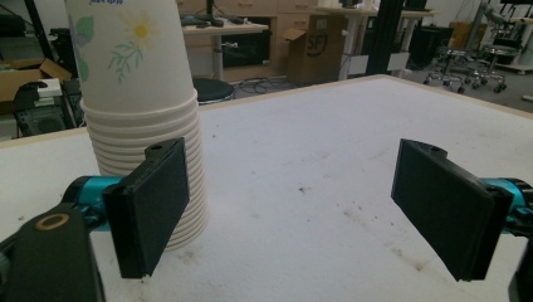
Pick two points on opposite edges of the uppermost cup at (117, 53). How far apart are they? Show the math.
Real size: about 5.7 cm
Edges: (77, 61), (183, 42)
Size in the image = sqrt((183 - 77)^2 + (61 - 42)^2) = 108 px
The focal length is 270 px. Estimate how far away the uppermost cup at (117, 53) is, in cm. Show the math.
Depth = focal length * real size / size in the image = 270 * 5.7 / 108 = 14.2 cm
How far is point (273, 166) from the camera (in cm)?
31.5
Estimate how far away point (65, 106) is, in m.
1.29
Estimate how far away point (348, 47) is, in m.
2.27
